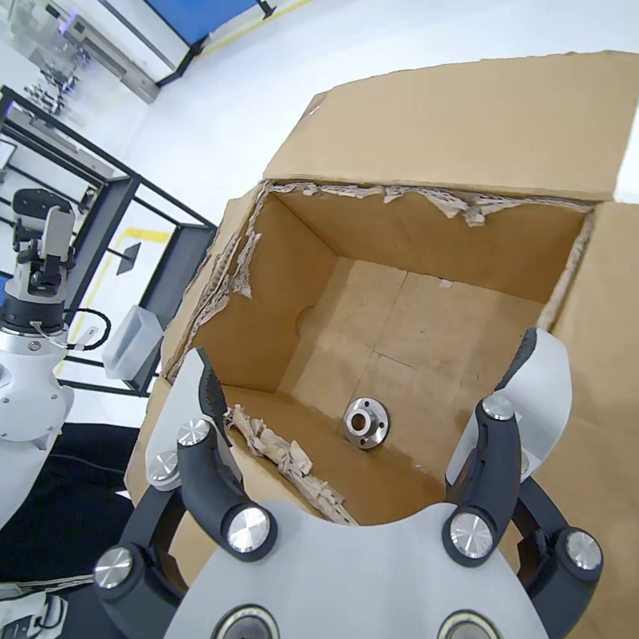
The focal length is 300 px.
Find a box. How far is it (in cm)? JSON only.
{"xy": [426, 253], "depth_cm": 30.7}
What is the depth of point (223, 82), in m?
2.626
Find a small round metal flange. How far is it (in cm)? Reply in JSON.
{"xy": [366, 423], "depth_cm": 33.2}
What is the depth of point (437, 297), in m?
0.350
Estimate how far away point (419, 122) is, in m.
0.234
